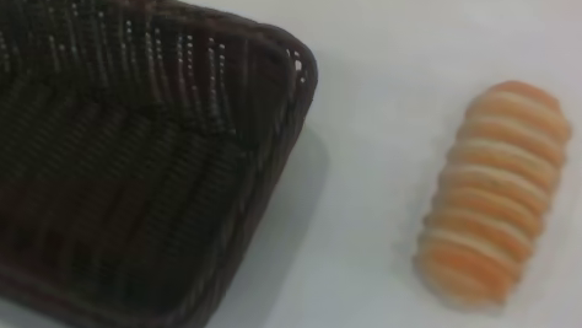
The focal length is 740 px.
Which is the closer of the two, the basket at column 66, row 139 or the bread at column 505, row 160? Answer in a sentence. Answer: In the comparison between the basket at column 66, row 139 and the bread at column 505, row 160, the closer to the camera is the bread.
